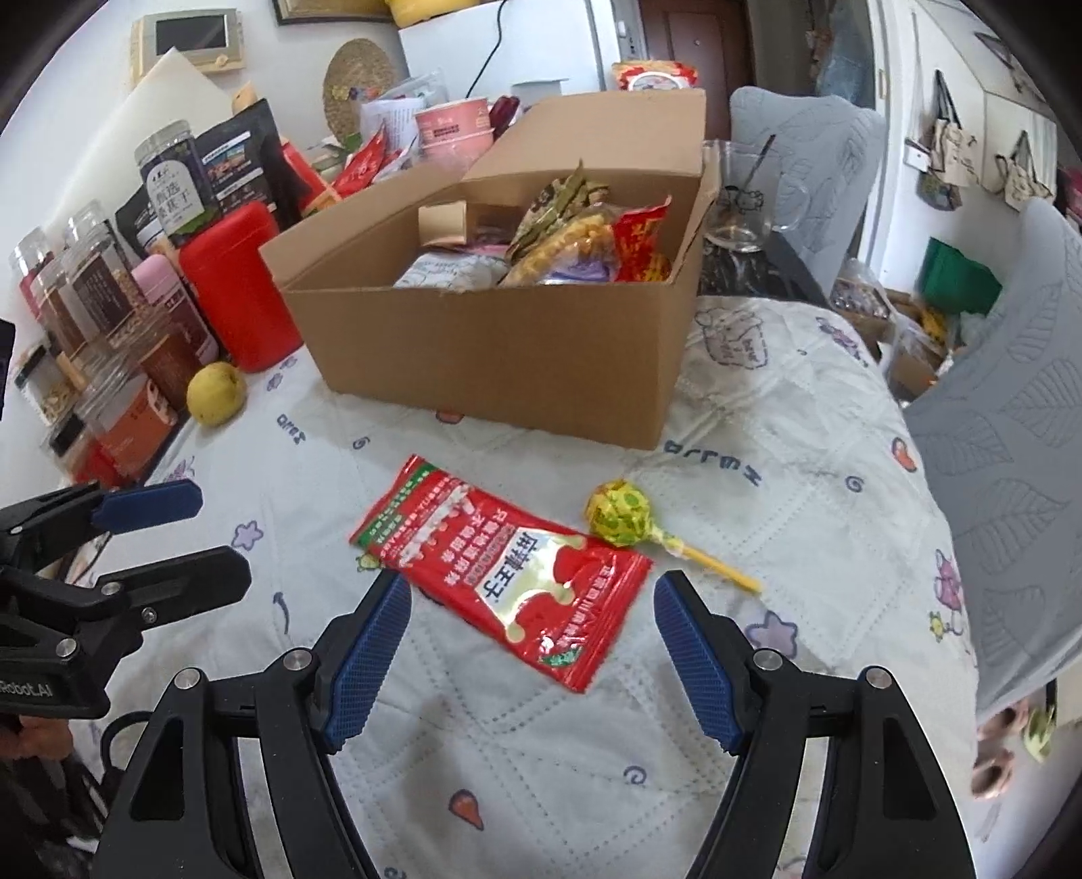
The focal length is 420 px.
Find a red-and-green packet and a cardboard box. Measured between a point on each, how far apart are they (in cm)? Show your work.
Red-and-green packet: at (550, 590), depth: about 15.5 cm
Cardboard box: at (456, 224), depth: about 28.3 cm
Gap across the image: about 24.3 cm
Depth gap = 28.3 - 15.5 = 12.8 cm
Straight-line distance = sqrt(gap across the image^2 + depth gap^2) = sqrt(24.3^2 + 12.8^2) = 27.5 cm
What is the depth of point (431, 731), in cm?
12.5
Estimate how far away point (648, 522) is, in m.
0.160
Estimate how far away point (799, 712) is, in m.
0.055
